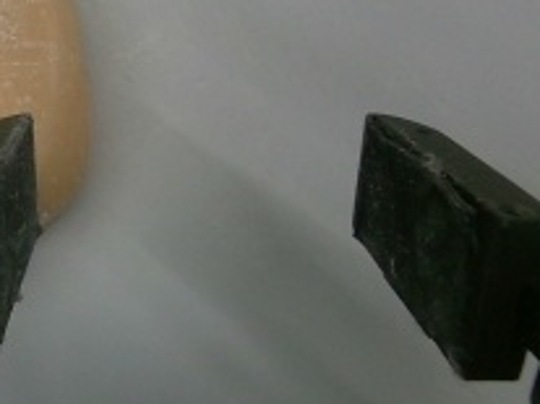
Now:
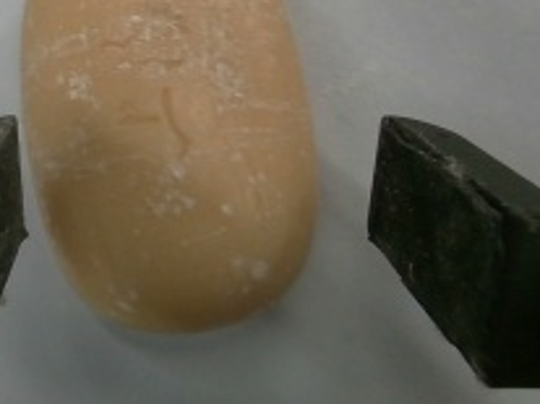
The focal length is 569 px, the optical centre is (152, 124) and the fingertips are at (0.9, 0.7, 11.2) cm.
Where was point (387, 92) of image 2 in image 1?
[165, 57]
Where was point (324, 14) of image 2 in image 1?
out of view
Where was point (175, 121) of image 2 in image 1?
out of view
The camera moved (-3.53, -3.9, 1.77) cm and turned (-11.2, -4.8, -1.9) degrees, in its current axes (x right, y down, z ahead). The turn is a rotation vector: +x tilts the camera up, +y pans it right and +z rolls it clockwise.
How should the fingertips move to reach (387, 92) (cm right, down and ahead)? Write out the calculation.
In image 1: (165, 57)
Lens distortion: small
With the camera's turn undone = (165, 57) rotated by (11.2, 4.8, 1.9) degrees = (219, -59)
Shift in x = 219 − 387 = -168 px
Pixels from centre = 219 − 152 = 67 px
Depth = (focal length × move right − pixels from centre × move ahead) ÷ shift = (569 × (-3.53) − 67 × 1.77) ÷ (-168) = (-2008.57 − 118.59) ÷ (-168) = -2127.16 ÷ (-168) = 12.7 cm
Right of the camera = (x − centre x) × depth ÷ focal length = (387 − 152) × 12.7 ÷ 569 = 5.2 cm
Down from the camera = (y − centre y) × depth ÷ focal length = (92 − 124) × 12.7 ÷ 569 = -0.7 cm
From the fingertips = (right, down, depth) − fingertips = (5.2, -0.7, 12.7) − (0.9, 0.7, 11.2) = (4.3, -1.4, 1.5) cm
Is that point where the fingertips would close? no
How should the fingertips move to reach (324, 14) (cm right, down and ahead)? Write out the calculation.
In image 1: out of view, so can't triangulate
Estimated depth ≈ 13.0 cm
Right of the camera = (x − centre x) × depth ÷ focal length = (324 − 152) × 13.0 ÷ 569 = 3.9 cm
Down from the camera = (y − centre y) × depth ÷ focal length = (14 − 124) × 13.0 ÷ 569 = -2.5 cm
From the fingertips = (right, down, depth) − fingertips = (3.9, -2.5, 13.0) − (0.9, 0.7, 11.2) = (3.0, -3.2, 1.8) cm
Is that point where the fingertips would close? no
